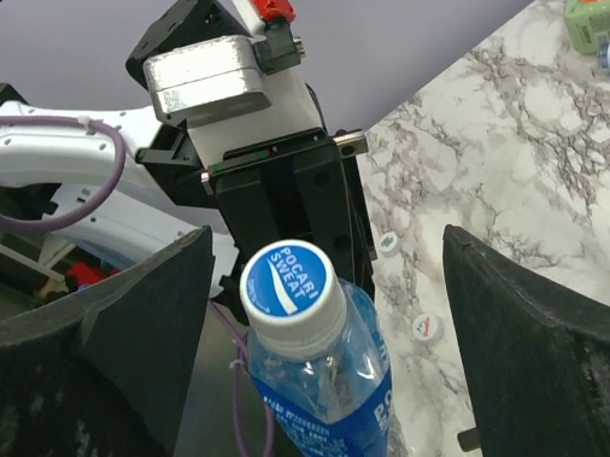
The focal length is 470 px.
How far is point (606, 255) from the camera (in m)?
0.455
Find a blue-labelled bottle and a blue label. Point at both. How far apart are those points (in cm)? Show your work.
Blue-labelled bottle: pixel (318, 359), depth: about 15.4 cm
Blue label: pixel (288, 275), depth: about 14.5 cm
Gap across the image: about 3.1 cm
Depth gap = 15.4 - 14.5 = 0.9 cm
Straight-line distance = sqrt(gap across the image^2 + depth gap^2) = sqrt(3.1^2 + 0.9^2) = 3.2 cm
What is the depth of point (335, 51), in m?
0.745
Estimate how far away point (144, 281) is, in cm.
10.0
